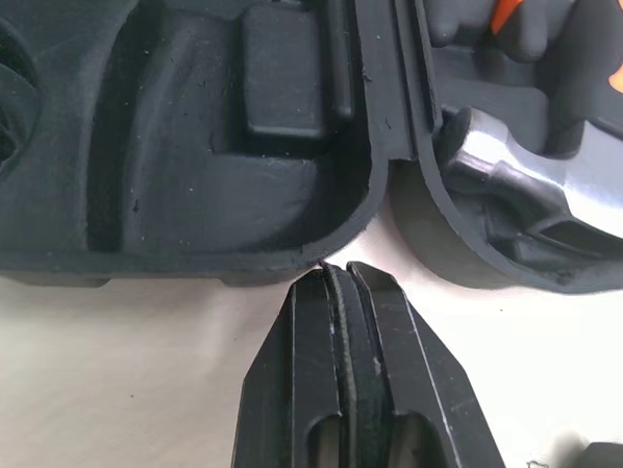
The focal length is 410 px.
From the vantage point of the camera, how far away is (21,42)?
95 millimetres

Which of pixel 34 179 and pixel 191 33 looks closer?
pixel 34 179

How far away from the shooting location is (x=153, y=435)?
0.099 meters

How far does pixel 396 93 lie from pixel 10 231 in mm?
91

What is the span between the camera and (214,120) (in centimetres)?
11.2

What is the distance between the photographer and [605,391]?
0.426ft

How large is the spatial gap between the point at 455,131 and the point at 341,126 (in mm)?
31

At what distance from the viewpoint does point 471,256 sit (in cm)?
9.9

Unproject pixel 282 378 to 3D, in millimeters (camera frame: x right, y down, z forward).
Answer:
(-4, 22, 62)

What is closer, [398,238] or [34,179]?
[34,179]

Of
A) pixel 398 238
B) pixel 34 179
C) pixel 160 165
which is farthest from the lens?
pixel 398 238

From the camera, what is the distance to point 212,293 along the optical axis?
112 mm

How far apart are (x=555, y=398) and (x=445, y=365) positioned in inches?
3.45

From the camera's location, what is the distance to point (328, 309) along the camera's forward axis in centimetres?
7.4

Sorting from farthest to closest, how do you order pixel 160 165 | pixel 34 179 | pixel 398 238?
pixel 398 238, pixel 160 165, pixel 34 179

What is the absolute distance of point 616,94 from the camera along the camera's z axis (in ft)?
0.403

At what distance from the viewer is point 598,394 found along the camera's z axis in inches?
5.08

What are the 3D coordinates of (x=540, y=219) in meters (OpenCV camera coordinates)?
(0.063, -0.004, 0.111)

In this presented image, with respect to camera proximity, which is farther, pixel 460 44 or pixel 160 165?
pixel 460 44

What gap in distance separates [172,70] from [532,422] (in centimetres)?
14.7

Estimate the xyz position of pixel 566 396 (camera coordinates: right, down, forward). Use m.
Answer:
(0.080, 0.051, 0.126)

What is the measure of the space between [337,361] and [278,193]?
57mm

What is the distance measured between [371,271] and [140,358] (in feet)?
0.208
